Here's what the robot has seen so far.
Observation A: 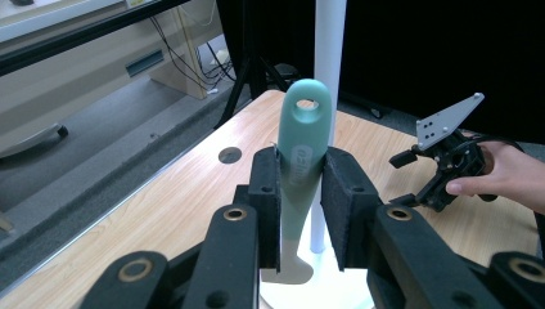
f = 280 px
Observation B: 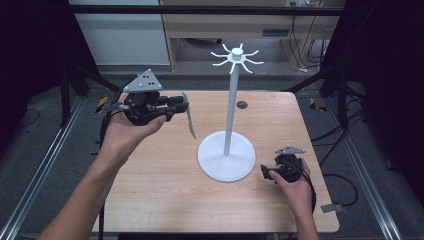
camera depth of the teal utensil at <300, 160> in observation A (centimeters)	11
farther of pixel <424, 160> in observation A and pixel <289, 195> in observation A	pixel <424, 160> in observation A
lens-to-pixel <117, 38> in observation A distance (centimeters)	128
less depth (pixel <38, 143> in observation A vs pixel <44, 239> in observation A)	pixel <44, 239> in observation A
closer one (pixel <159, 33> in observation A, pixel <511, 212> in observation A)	pixel <511, 212> in observation A
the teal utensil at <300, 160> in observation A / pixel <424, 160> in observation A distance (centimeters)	51
